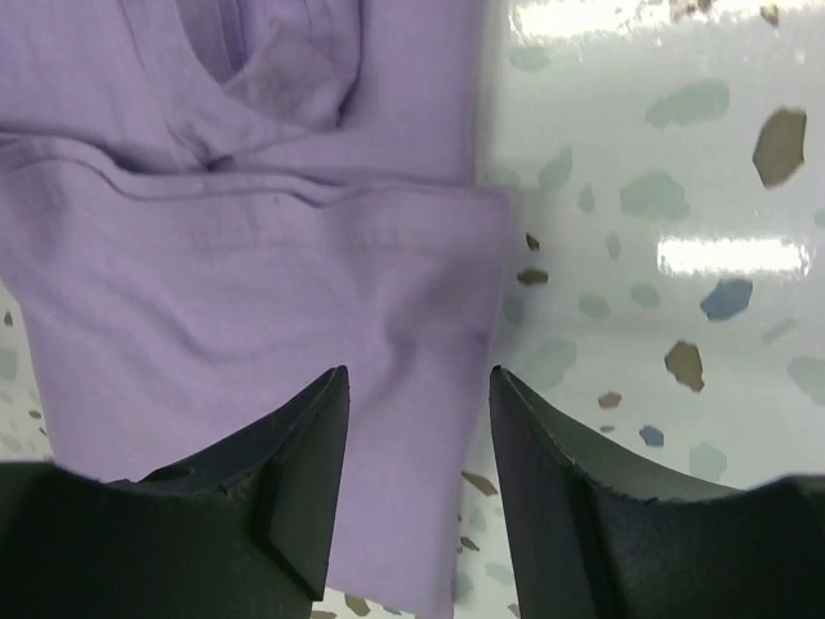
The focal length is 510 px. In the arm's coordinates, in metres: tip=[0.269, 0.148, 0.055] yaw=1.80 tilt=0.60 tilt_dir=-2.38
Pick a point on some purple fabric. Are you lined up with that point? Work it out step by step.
Purple fabric: at (187, 295)
Where the gripper would land if it went straight down: (452, 332)
Error right in the image ~ -0.125 m
Error up in the image ~ -0.003 m
Image right, in the arm's axes = (cos(yaw), sin(yaw)) = (cos(1.80), sin(1.80)) = (-0.227, 0.974)
Image up, in the arm's axes = (-sin(yaw), cos(yaw)) = (-0.974, -0.227)
Move = error right * image right + error up * image up = -0.125 * (-0.227, 0.974) + (-0.003) * (-0.974, -0.227) = (0.031, -0.121) m
New position = tip + move = (0.269, 0.148) + (0.031, -0.121) = (0.300, 0.027) m
Length of the move = sqrt(0.031**2 + (-0.121)**2) = 0.125 m
Lined up (within 0.02 m)? 0.125 >= 0.02, so no
